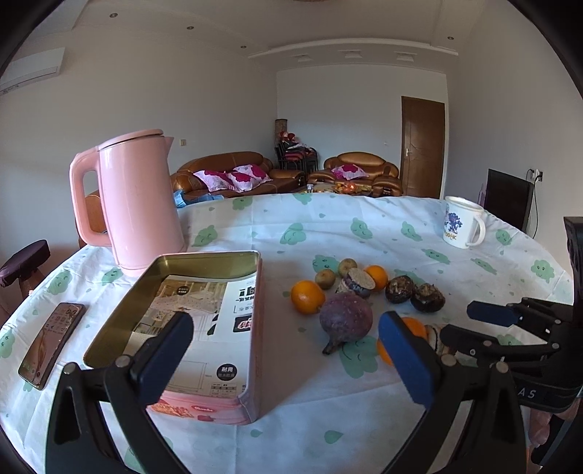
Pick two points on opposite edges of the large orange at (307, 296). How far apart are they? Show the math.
Real size ~ 3.4 cm
Opposite edges: (296, 308), (318, 286)
Apparent size = sqrt((318 - 296)**2 + (308 - 286)**2) = 31 px
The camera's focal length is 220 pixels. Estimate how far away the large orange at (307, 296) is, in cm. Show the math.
Depth = focal length * real size / apparent size = 220 * 3.4 / 31 = 24.1 cm
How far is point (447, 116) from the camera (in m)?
2.78
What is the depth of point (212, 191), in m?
2.21
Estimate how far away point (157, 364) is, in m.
0.07
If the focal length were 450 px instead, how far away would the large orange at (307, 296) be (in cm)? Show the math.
Depth = focal length * real size / apparent size = 450 * 3.4 / 31 = 49.4 cm
